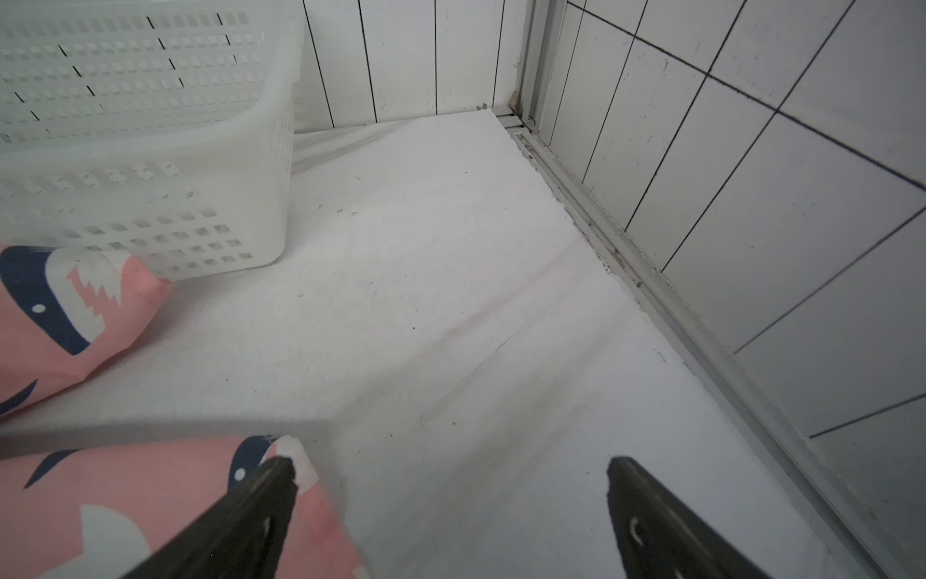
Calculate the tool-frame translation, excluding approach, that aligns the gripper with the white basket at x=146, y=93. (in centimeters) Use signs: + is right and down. -30.4, -10.7
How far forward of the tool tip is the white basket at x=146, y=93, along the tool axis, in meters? 0.297
